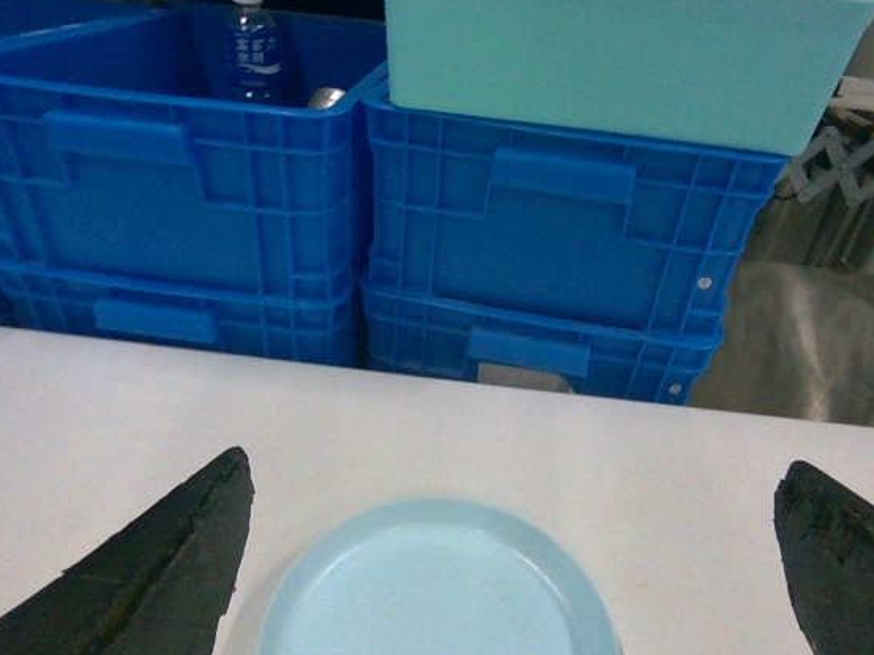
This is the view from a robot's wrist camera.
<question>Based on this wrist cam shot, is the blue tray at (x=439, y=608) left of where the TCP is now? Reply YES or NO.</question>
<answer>YES.</answer>
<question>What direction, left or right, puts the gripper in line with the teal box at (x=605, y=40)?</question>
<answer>Right.</answer>
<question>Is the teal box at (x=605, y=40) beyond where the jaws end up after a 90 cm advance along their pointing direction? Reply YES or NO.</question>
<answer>NO.</answer>
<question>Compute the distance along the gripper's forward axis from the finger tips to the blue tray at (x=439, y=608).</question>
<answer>6.0 in.</answer>
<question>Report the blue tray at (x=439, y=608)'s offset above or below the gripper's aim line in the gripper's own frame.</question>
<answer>9.6 in down.</answer>
